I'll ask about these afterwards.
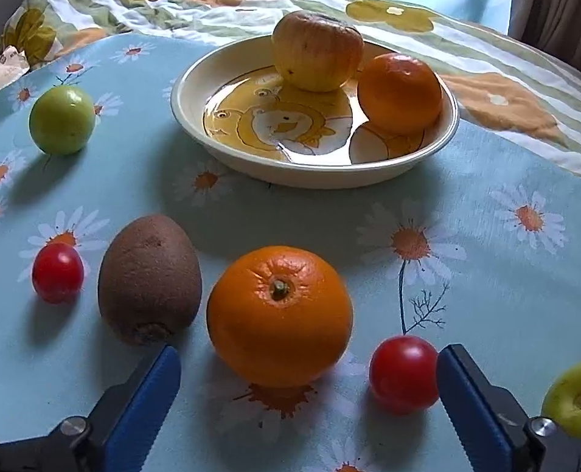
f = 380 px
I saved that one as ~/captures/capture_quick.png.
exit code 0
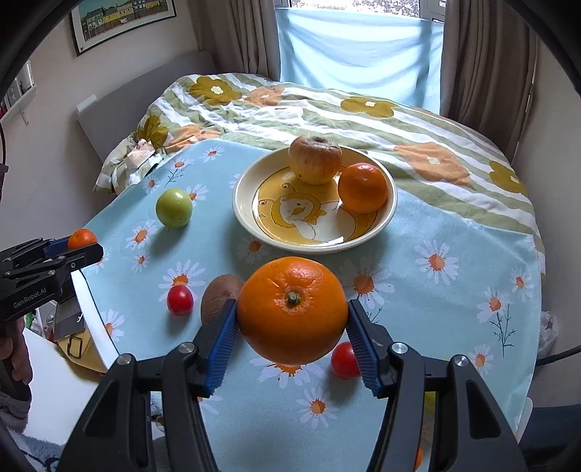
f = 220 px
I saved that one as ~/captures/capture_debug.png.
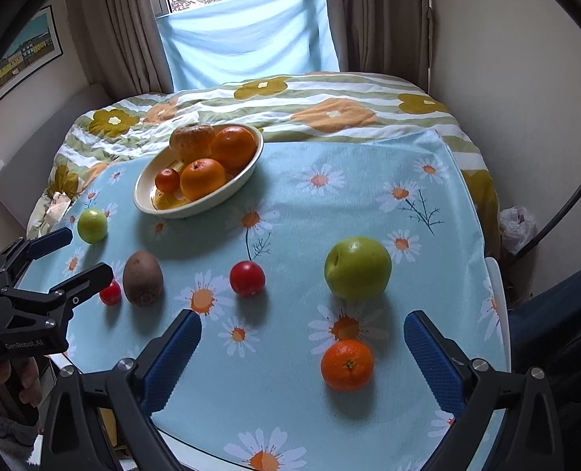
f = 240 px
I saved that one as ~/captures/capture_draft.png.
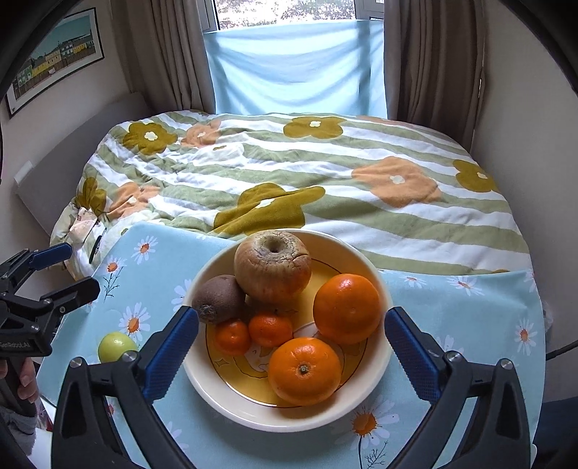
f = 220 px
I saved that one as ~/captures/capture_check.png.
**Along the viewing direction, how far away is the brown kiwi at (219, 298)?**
17.9 cm

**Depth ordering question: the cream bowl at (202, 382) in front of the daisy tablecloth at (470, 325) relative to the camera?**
yep

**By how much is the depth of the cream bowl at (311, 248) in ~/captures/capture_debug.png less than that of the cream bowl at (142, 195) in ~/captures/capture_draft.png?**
9.4 cm

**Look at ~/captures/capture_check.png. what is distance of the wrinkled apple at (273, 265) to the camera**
17.9 cm

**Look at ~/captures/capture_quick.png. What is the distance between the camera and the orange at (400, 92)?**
22.0 cm

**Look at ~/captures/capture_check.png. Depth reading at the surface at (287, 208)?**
55.4 cm

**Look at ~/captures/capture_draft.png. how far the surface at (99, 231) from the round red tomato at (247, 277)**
26.6 cm

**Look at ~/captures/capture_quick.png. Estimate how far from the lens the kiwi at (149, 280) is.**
14.4 cm

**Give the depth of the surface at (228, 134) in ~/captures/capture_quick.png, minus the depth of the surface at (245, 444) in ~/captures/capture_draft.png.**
11.8 cm

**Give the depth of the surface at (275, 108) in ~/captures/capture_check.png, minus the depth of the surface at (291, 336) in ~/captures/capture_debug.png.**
116.4 cm

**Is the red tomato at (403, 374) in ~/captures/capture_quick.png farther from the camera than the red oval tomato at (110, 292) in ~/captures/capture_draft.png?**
nope

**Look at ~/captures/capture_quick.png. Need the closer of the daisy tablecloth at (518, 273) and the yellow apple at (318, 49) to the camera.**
the daisy tablecloth

